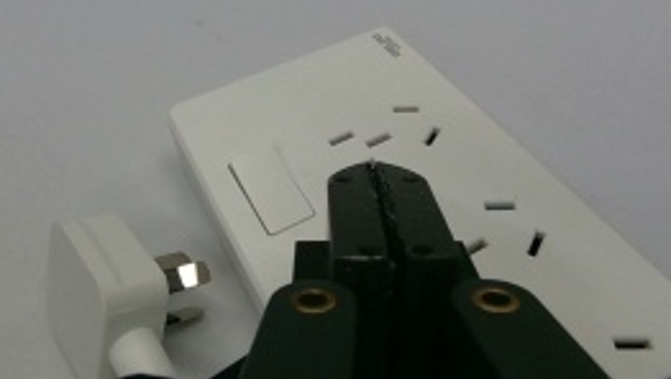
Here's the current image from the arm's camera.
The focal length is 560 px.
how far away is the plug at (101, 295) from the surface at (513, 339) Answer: 9cm
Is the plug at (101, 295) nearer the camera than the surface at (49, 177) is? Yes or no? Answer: yes
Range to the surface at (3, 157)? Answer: 20cm
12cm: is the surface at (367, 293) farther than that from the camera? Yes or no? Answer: no
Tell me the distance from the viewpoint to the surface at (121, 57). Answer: 23cm
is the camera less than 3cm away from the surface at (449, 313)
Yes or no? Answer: no
